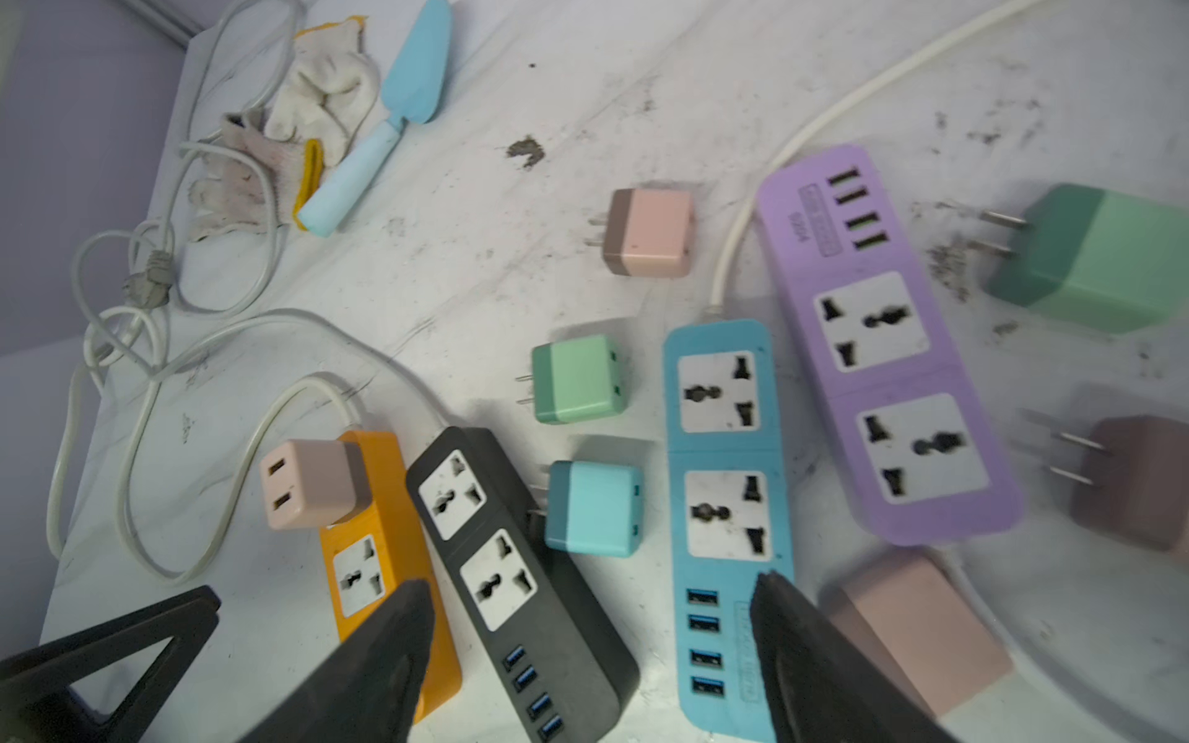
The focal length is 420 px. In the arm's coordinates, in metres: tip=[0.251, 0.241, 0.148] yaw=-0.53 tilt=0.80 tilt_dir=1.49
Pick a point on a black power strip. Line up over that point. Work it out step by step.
Black power strip: at (563, 661)
Where the gripper would land: (677, 533)
Offset right in the image ≈ -0.054 m
Offset up in the image ≈ -0.054 m
Image right, in the arm's axes = (cos(yaw), sin(yaw)) = (cos(-0.53), sin(-0.53)) = (0.863, -0.506)
Image up, in the arm's axes = (-sin(yaw), cos(yaw)) = (0.506, 0.863)
Move = offset right * image right + offset up * image up = -0.054 * (0.863, -0.506) + (-0.054) * (0.506, 0.863) = (-0.074, -0.019) m
Goal = tip + move = (0.251, 0.241) + (-0.074, -0.019) = (0.177, 0.222) m
Distance to move = sqrt((-0.074)^2 + (-0.019)^2) = 0.076 m
Lined up to begin with (within 0.02 m)? 0.076 >= 0.02, so no
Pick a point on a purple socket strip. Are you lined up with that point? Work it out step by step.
Purple socket strip: at (918, 452)
Where the gripper would land: (677, 533)
Offset right in the image ≈ 0.094 m
Offset up in the image ≈ 0.032 m
Image right, in the arm's axes = (cos(yaw), sin(yaw)) = (cos(-0.53), sin(-0.53)) = (0.863, -0.506)
Image up, in the arm's axes = (-sin(yaw), cos(yaw)) = (0.506, 0.863)
Move = offset right * image right + offset up * image up = 0.094 * (0.863, -0.506) + 0.032 * (0.506, 0.863) = (0.097, -0.020) m
Goal = tip + move = (0.251, 0.241) + (0.097, -0.020) = (0.348, 0.221) m
Distance to move = sqrt(0.097^2 + (-0.020)^2) = 0.099 m
Lined up (within 0.02 m)? 0.099 >= 0.02, so no
